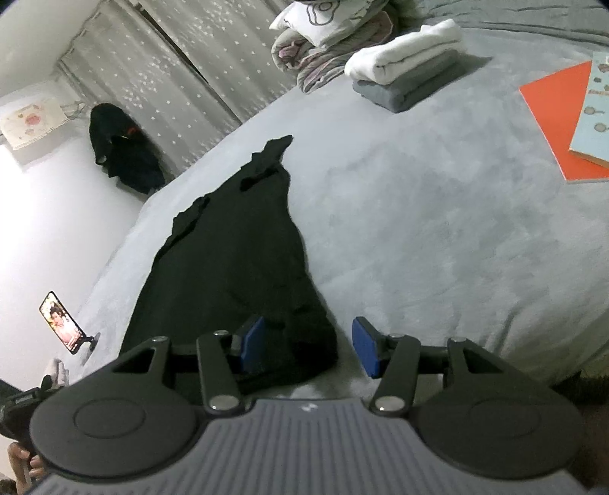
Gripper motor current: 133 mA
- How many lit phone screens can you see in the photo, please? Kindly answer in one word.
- One
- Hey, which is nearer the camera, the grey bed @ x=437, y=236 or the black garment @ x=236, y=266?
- The grey bed, it seems.
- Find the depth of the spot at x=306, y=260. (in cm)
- About 23.8 centimetres.
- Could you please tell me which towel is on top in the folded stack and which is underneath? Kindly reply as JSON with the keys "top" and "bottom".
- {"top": "white towel", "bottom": "grey towel"}
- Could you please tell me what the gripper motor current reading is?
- 133 mA
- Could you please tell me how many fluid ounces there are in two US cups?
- 16 fluid ounces
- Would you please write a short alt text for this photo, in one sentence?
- A gripper faces a bed with a dark garment laid out on it and folded cloths nearby.
